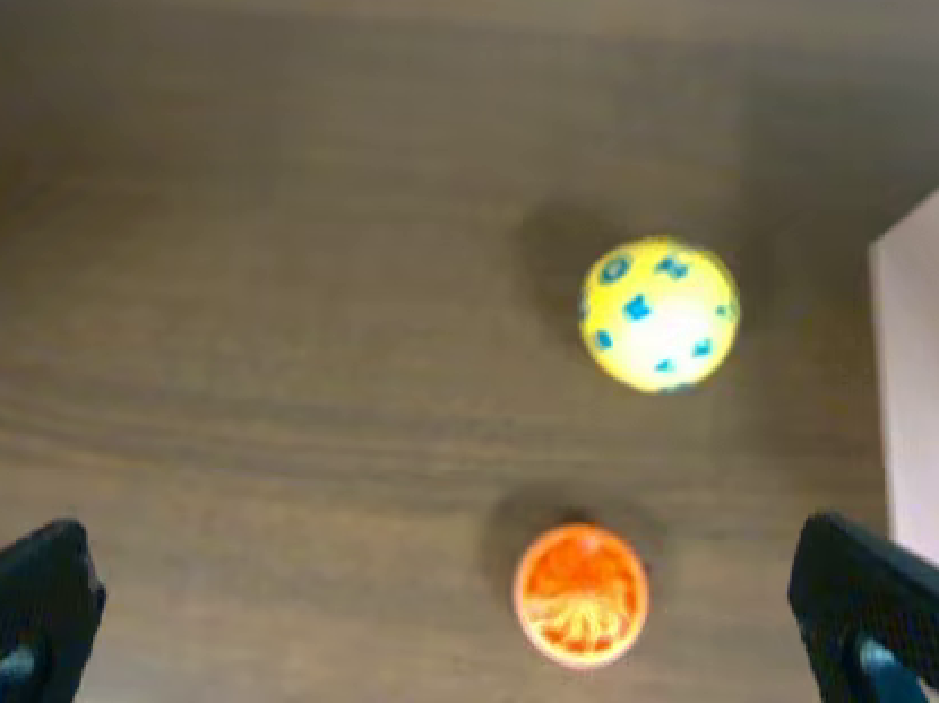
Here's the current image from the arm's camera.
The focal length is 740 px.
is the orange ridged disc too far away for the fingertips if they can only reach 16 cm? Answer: Yes.
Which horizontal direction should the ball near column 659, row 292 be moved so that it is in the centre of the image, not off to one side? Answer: left
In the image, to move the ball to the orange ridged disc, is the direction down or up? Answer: down
